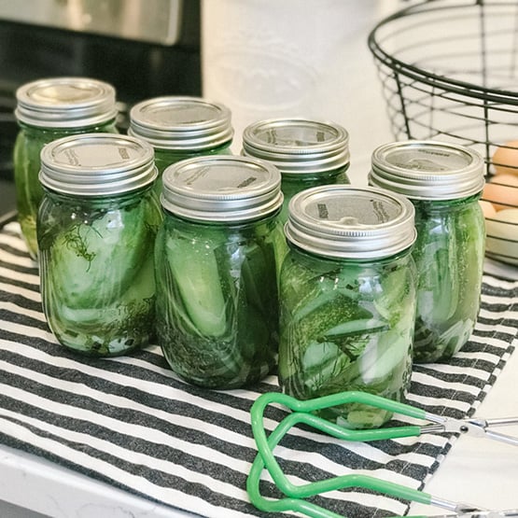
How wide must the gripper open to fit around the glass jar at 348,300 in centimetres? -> 7.7
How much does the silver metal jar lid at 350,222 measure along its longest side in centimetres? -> 7.3
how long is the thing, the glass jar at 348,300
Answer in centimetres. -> 13.9
